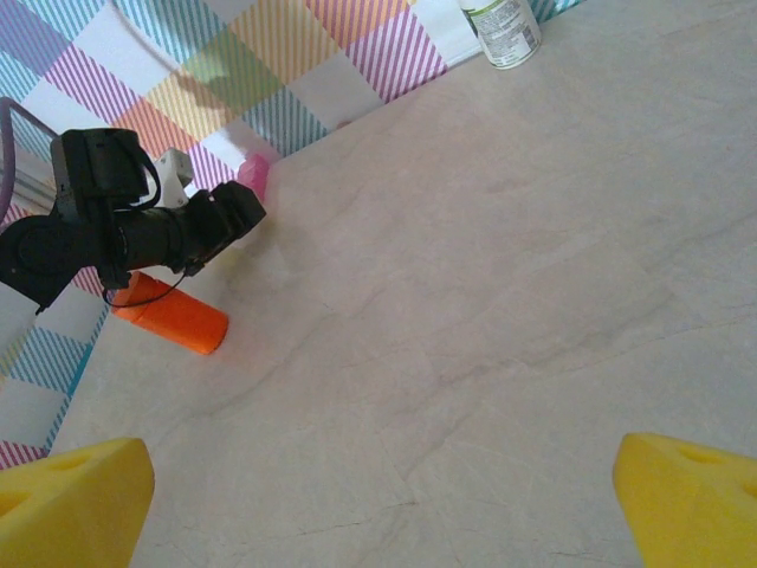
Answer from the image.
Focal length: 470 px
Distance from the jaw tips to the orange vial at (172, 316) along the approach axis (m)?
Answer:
0.347 m more.
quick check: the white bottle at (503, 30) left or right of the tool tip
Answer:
Right, as far as I can tell.
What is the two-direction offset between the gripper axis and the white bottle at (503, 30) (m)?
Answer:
Go 0.111 m right and 0.095 m up.
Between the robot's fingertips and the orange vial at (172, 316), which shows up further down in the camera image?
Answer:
In the camera image, the robot's fingertips appear further down.
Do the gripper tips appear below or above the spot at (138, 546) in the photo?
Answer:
The gripper tips appear above the spot at (138, 546) in the photo.
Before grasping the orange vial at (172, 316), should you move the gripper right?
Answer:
No
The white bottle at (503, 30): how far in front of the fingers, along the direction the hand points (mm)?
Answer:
About 395 mm.
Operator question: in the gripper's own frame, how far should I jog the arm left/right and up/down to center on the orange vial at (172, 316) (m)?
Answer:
Shift 0.211 m left and 0.168 m down.
